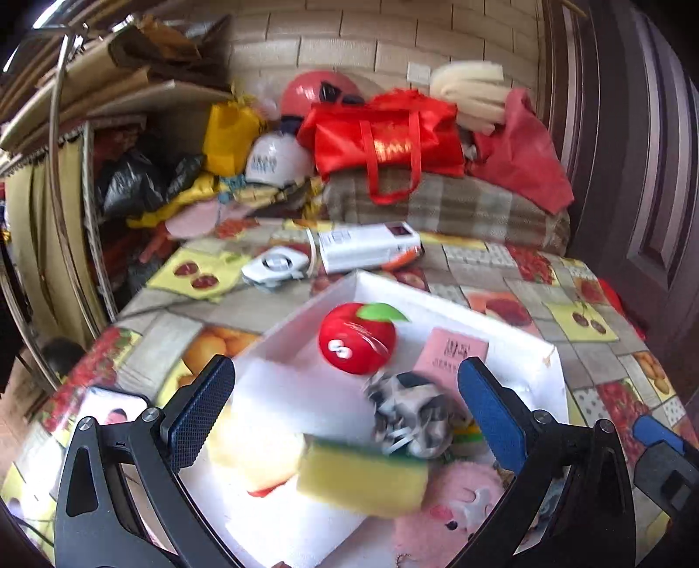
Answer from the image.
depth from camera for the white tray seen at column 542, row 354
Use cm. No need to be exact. Somewhere near 22 cm.
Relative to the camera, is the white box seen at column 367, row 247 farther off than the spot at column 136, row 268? No.
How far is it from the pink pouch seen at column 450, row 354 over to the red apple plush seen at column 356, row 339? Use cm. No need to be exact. Approximately 7 cm.
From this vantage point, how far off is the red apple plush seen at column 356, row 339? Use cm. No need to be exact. It's roughly 20 cm from the lens.
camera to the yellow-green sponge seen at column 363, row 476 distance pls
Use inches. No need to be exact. Approximately 4 in.
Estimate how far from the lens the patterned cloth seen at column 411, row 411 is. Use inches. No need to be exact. Its depth is about 5 in.
